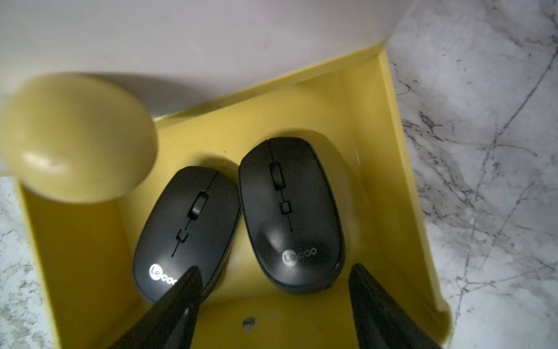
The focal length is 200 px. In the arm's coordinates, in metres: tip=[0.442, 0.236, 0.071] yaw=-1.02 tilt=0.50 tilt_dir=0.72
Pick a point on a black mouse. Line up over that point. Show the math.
Black mouse: at (291, 216)
Where the gripper would land: (276, 262)
Offset right in the picture ≈ 0.008 m
Offset up in the picture ≈ 0.025 m
Picture right, in the arm's axes = (cos(yaw), sin(yaw)) = (cos(-1.02), sin(-1.02)) = (0.523, -0.852)
Picture up, in the arm's axes = (-sin(yaw), cos(yaw)) = (0.852, 0.523)
Move = offset right × picture right + offset up × picture up = 0.008 × (0.523, -0.852) + 0.025 × (0.852, 0.523) = (0.025, 0.006) m
Goal = tip + move = (0.442, 0.236) + (0.025, 0.006) = (0.467, 0.242) m
Distance to move = √(0.025² + 0.006²) = 0.026 m
Lined up before the move (within 0.02 m)? 0.026 ≥ 0.02, so no
